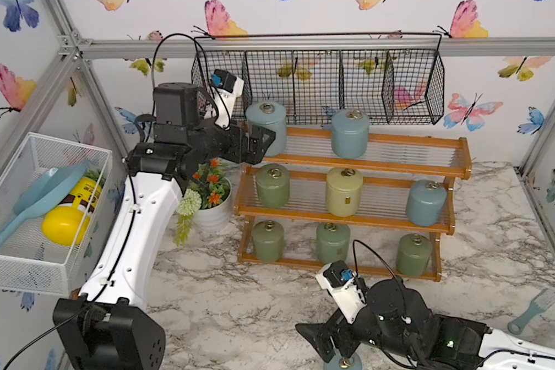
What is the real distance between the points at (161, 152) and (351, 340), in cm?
39.8
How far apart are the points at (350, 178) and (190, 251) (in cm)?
46.2
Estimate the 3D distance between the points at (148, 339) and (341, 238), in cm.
54.4
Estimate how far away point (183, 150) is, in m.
0.576
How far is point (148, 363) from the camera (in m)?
0.496
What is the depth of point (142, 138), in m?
0.609
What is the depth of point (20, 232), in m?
0.695
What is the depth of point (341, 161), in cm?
85.4
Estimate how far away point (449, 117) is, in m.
1.137
